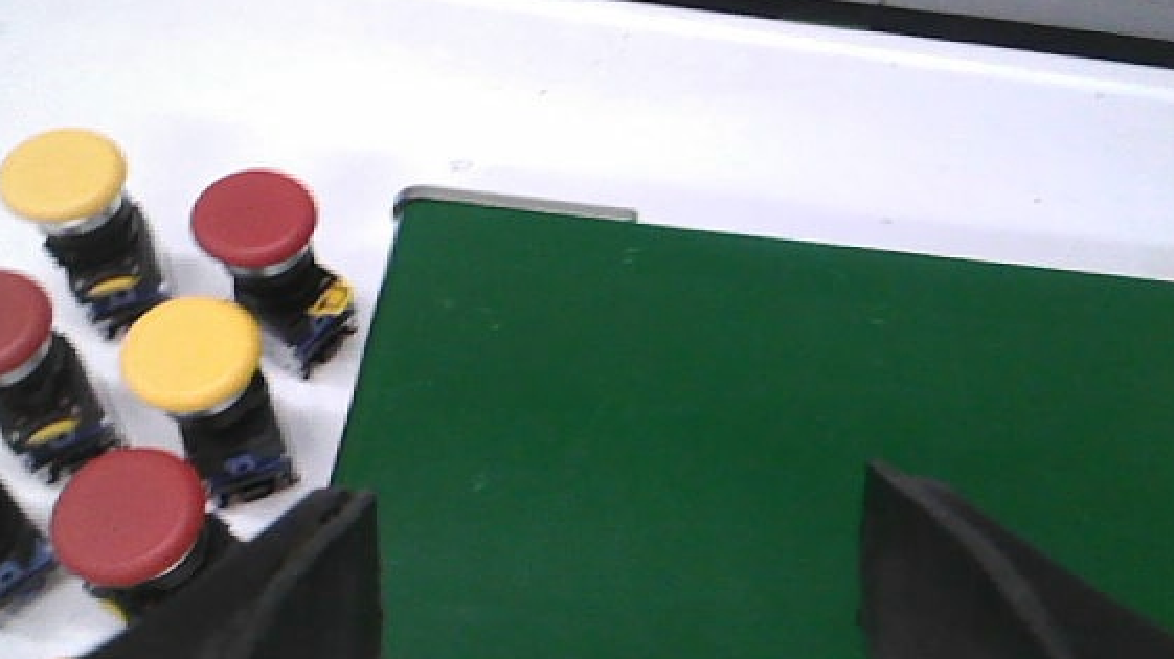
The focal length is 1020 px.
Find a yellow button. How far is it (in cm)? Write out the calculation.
Location: (193, 348)
Opposite edges: (122, 355), (260, 355)
Size in the image = 260 - 122 = 138 px
True size ≈ 3.8 cm
Depth = focal length * true size / size in the image = 1020 * 3.8 / 138 = 28.1 cm
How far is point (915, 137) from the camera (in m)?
0.456
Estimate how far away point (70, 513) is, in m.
0.267
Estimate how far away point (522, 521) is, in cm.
28.0
